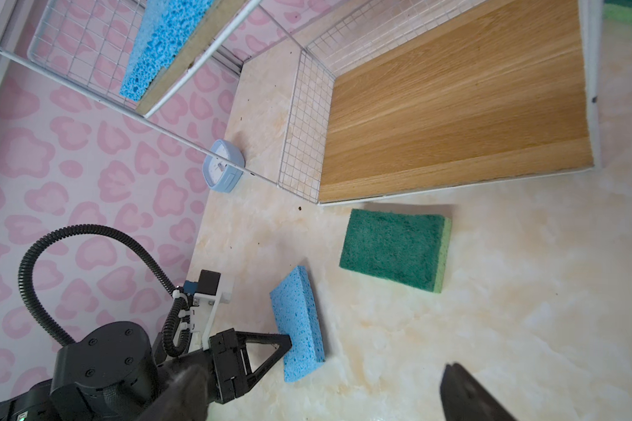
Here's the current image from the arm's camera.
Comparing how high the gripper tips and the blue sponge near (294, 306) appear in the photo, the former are lower.
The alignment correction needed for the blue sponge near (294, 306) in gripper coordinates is 39 mm left and 190 mm down.
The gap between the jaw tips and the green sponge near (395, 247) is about 226 mm.
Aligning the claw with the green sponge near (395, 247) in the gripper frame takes 76 mm right and 77 mm down.
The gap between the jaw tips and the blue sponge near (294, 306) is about 306 mm.
